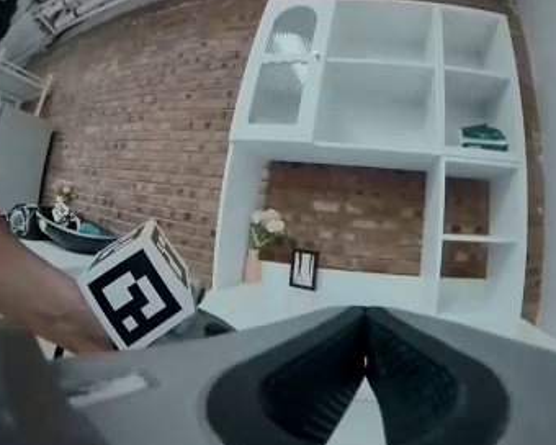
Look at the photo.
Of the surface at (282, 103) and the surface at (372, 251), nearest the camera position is the surface at (282, 103).
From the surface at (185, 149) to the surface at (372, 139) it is 100.9 centimetres.
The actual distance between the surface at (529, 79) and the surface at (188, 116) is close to 192.1 centimetres.
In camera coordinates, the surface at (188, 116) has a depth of 138.4 centimetres.
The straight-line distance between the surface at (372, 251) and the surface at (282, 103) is 69.7 centimetres.
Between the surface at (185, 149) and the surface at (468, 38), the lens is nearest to the surface at (468, 38).
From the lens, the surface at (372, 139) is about 92.7 centimetres away.
